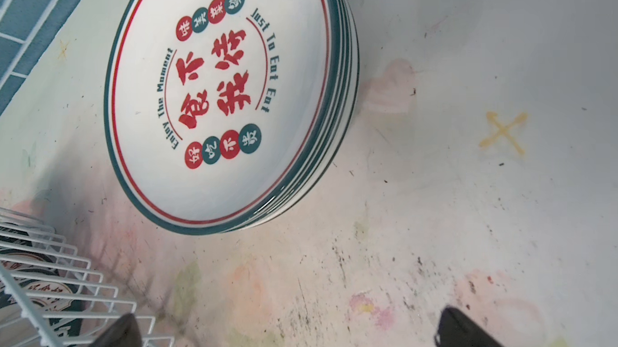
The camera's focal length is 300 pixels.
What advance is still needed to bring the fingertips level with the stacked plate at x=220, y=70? 6.2 inches.
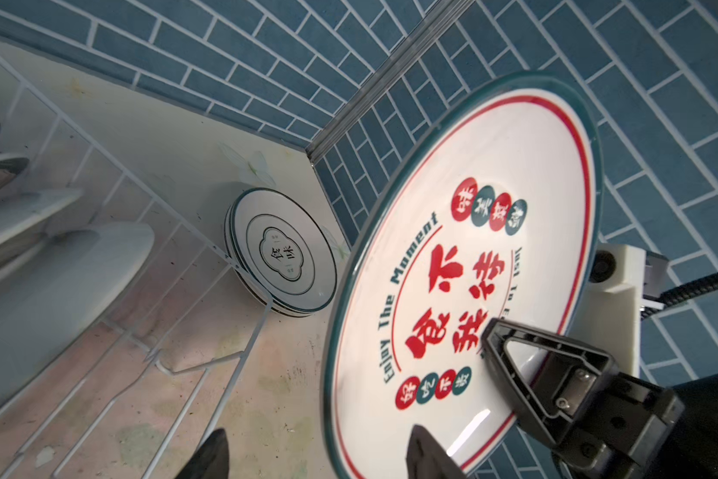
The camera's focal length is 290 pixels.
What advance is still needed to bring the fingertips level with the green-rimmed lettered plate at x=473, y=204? 2.7 inches.
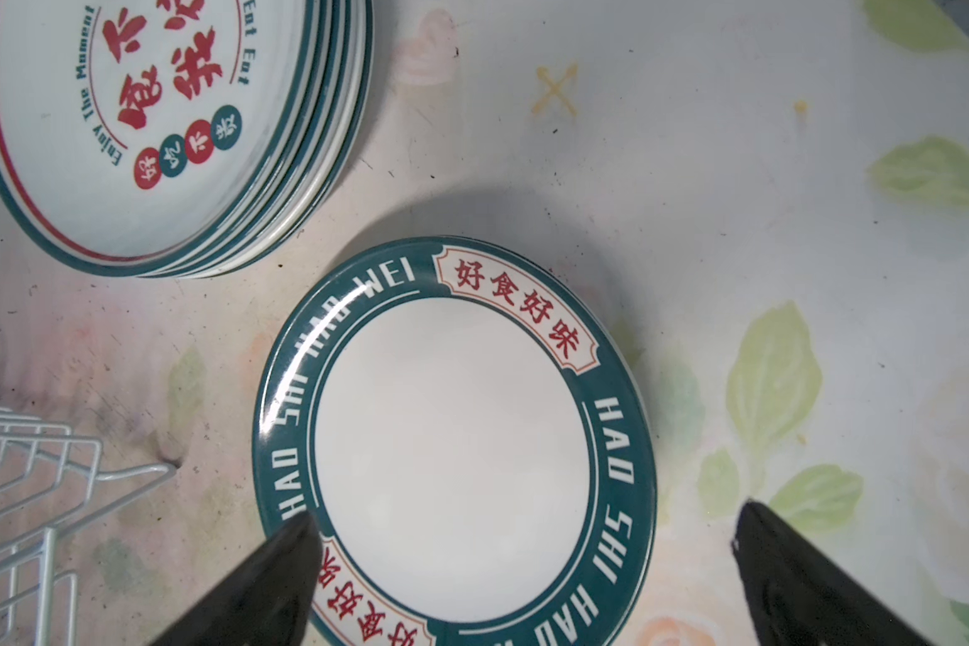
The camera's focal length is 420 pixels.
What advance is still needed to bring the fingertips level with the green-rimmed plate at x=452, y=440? 3.3 inches.
